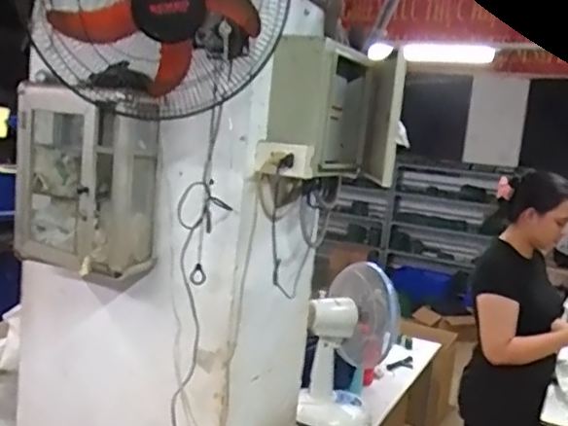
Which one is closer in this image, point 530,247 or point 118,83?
point 118,83

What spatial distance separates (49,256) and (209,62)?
2.065 feet

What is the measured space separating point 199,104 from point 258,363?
70.5cm

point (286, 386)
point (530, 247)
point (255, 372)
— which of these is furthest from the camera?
point (530, 247)

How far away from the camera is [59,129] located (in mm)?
1481

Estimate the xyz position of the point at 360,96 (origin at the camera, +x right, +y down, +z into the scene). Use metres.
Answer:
(0.197, -0.301, 1.564)

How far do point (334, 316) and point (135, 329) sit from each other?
79.6 cm

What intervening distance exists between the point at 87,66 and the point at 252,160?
42.4cm

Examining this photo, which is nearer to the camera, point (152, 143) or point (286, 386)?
point (152, 143)

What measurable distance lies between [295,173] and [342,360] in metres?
1.033

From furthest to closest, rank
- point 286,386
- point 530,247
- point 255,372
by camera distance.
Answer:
point 530,247
point 286,386
point 255,372

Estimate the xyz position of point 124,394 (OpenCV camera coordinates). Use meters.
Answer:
(-0.423, 0.483, 1.610)

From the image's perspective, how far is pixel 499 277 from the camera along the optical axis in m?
2.045

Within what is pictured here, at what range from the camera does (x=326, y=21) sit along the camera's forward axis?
4.950ft

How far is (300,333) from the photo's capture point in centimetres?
178.1

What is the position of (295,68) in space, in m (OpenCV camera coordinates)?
(0.026, -0.335, 1.402)

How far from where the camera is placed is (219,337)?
1.401 m

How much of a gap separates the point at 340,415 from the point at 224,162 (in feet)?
3.964

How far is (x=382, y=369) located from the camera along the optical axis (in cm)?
268.1

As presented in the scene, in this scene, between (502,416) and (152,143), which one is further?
(502,416)

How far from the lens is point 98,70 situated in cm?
111.2

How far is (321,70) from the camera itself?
1.326 metres

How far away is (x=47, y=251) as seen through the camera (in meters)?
1.435
